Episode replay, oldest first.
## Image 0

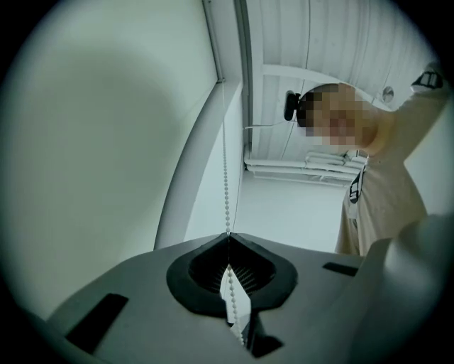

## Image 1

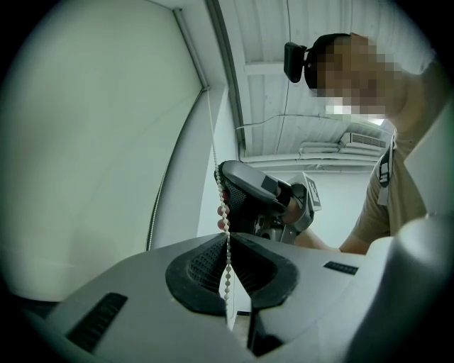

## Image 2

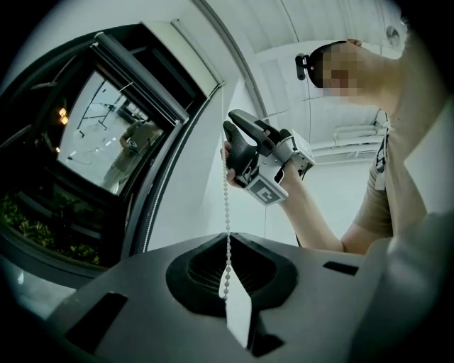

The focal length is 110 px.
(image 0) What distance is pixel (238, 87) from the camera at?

It's 66.9 centimetres away.

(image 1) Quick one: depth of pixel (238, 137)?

Around 181.6 centimetres.

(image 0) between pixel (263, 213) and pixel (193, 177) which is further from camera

Looks like pixel (263, 213).

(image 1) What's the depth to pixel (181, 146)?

It's roughly 48.7 centimetres from the lens.

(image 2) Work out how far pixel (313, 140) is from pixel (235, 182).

Best guess: 214.3 centimetres.

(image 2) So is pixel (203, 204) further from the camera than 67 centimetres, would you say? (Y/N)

N

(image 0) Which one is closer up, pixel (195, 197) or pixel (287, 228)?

Pretty sure it's pixel (195, 197).

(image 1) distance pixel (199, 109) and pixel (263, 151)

About 175.7 centimetres apart.

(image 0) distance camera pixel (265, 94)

Pixel (265, 94) sits about 109.0 centimetres away.

